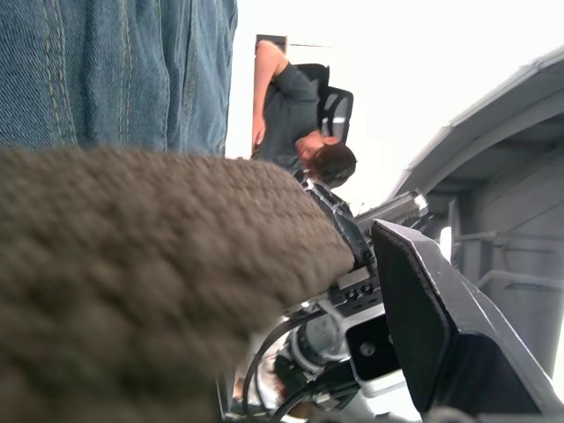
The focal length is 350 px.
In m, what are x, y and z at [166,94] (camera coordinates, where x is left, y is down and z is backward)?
(0.068, -0.069, -0.206)

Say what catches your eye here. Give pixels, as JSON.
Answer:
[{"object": "person", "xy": [296, 119]}]

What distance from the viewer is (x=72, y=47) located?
0.13m

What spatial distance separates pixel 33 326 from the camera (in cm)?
4.1

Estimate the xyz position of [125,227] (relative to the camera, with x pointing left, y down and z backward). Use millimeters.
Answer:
(25, 3, -55)

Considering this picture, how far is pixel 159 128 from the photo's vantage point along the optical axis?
0.20 metres

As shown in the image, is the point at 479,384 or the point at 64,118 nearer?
the point at 479,384

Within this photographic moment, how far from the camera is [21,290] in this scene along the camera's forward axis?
0.137ft

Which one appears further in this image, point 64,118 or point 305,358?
point 305,358

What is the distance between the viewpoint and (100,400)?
4.2 cm

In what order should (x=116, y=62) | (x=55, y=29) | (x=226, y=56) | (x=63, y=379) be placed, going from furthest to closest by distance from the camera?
(x=226, y=56) > (x=116, y=62) > (x=55, y=29) > (x=63, y=379)

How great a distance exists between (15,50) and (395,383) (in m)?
0.22

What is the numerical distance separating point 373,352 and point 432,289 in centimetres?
12.7

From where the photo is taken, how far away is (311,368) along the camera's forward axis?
0.28 metres

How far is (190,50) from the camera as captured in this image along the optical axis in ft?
0.82

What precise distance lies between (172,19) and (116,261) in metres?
0.20

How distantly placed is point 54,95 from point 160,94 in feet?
0.26

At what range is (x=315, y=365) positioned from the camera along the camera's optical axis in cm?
28.6
